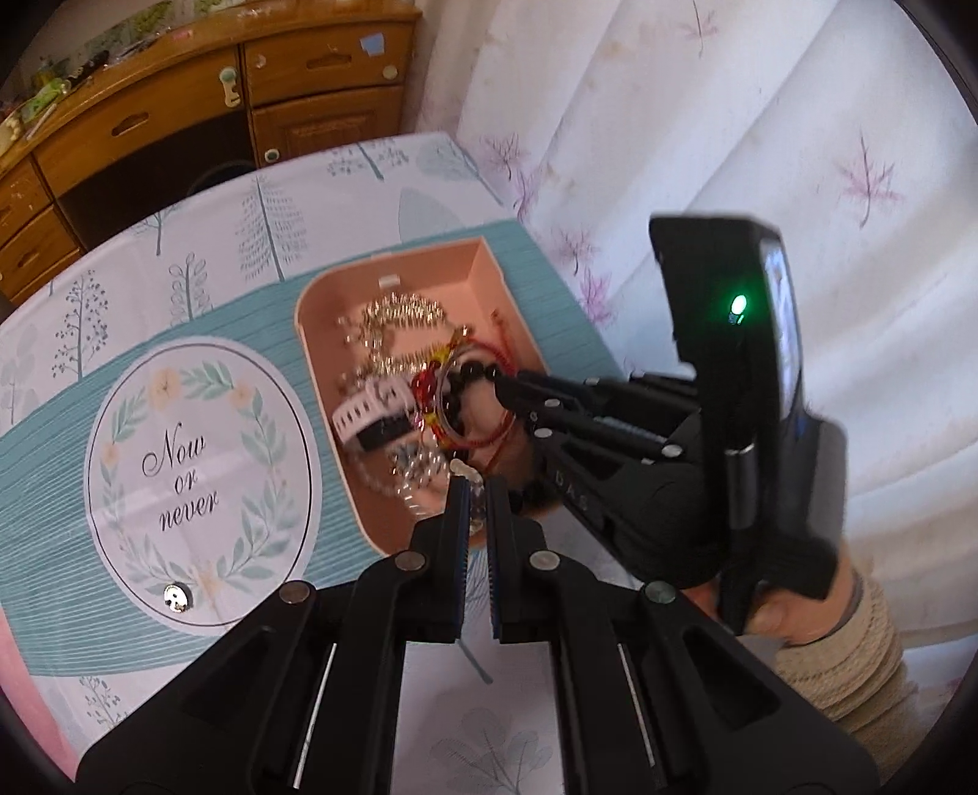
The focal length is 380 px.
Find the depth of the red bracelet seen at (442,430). 22.5 cm.
